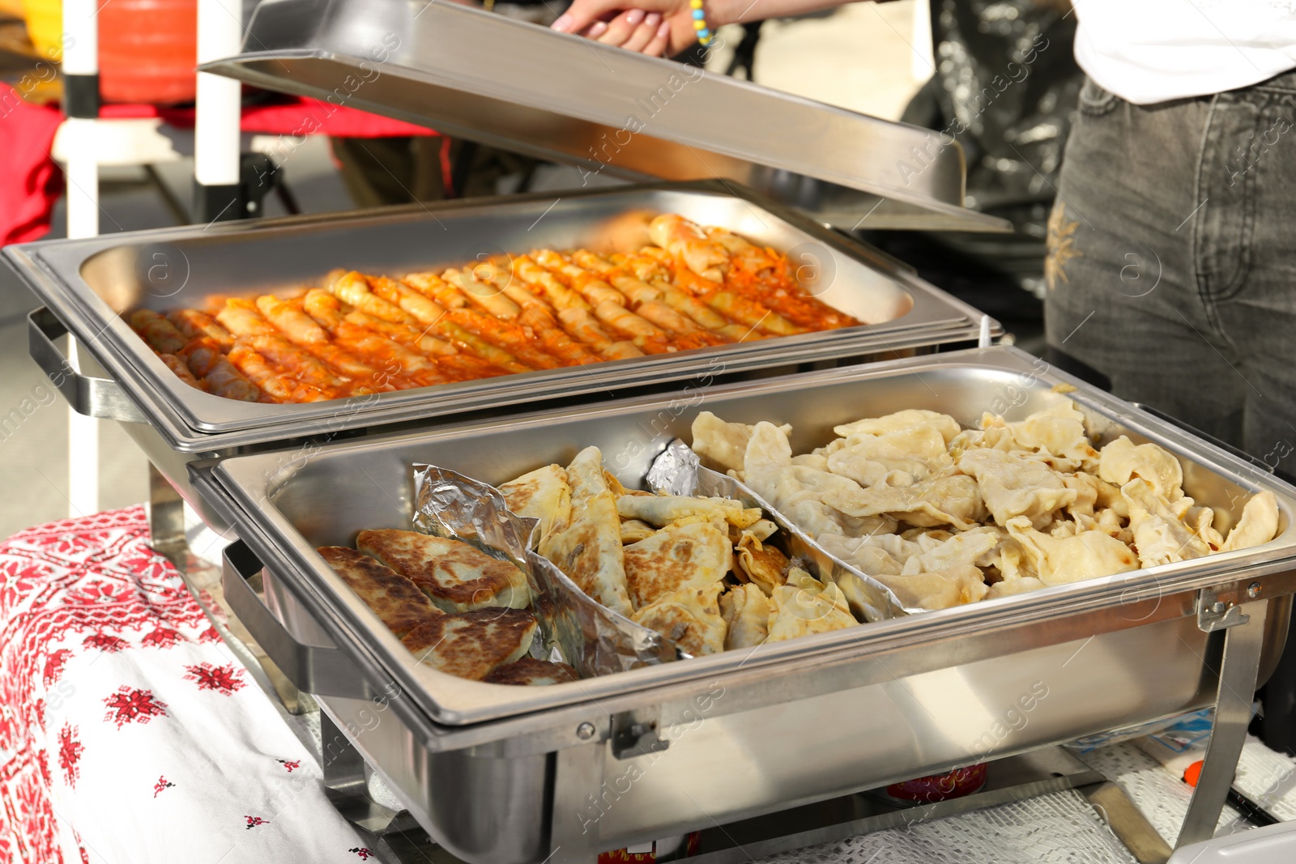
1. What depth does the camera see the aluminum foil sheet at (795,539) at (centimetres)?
94.5 centimetres
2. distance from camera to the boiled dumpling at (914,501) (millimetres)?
965 millimetres
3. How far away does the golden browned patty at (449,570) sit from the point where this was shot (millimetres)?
906 millimetres
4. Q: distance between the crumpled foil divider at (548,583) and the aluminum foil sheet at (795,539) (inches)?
5.5 inches
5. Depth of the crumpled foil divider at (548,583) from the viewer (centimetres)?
87.5 centimetres
